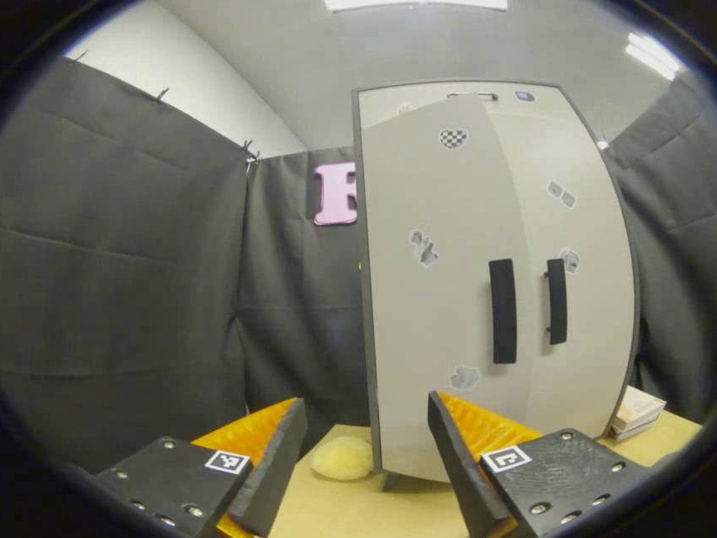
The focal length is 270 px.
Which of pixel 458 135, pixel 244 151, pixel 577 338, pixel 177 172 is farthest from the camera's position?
pixel 244 151

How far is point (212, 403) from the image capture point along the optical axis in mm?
755

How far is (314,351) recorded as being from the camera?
0.958 m

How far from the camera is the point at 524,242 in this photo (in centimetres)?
37.0

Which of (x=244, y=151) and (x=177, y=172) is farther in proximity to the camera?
(x=244, y=151)

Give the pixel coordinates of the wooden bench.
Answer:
[366,527]

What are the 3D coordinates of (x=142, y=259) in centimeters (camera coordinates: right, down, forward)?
(-68.1, -3.0, 64.5)

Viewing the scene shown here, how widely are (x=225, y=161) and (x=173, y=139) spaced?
1.080ft

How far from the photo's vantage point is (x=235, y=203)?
1.119 metres

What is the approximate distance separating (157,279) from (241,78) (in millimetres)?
2156

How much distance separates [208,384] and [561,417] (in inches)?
40.79

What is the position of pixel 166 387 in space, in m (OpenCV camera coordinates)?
(-0.615, 0.433, 0.612)

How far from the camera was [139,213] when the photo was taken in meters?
0.643

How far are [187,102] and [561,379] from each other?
2.119 meters

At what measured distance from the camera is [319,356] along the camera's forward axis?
0.953m

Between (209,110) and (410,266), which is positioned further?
(209,110)

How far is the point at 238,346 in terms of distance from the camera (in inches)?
38.06

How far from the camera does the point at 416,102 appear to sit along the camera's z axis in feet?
1.630
